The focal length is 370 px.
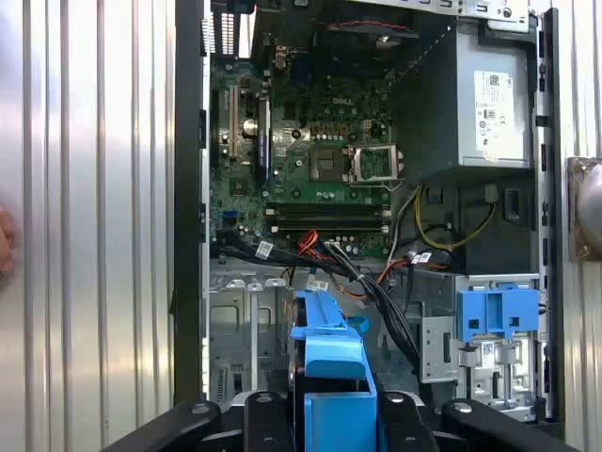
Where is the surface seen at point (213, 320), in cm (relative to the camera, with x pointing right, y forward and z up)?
(-10.4, 45.9, -11.1)

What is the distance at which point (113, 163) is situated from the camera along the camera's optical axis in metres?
0.445

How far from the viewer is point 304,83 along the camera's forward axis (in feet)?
1.549

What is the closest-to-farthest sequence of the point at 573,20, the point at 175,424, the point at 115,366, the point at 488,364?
the point at 175,424 → the point at 488,364 → the point at 115,366 → the point at 573,20

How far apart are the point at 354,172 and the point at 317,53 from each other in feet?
0.490

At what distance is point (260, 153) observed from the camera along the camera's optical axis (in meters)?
0.390

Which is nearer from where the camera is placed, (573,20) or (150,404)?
(150,404)

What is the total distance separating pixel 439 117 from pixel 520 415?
1.010 feet

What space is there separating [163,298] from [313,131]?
0.912ft

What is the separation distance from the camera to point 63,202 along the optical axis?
0.434 m

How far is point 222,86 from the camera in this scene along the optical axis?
1.484 ft

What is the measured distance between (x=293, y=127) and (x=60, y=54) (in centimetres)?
28.7

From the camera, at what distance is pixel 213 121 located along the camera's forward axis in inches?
17.53

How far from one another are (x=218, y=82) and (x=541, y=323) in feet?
1.434

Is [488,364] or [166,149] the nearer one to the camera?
[488,364]

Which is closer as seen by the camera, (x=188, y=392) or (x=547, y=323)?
(x=188, y=392)

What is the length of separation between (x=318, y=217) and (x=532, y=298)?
24.0 cm

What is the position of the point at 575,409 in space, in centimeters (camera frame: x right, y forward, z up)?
(38.4, 51.3, -24.9)

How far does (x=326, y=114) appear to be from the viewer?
476 mm

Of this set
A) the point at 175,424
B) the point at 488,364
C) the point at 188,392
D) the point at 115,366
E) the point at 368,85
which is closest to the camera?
the point at 175,424

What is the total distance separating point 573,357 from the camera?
514mm

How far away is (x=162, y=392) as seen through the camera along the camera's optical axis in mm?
449

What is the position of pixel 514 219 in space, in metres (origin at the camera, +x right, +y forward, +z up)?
(0.215, 0.368, 0.010)
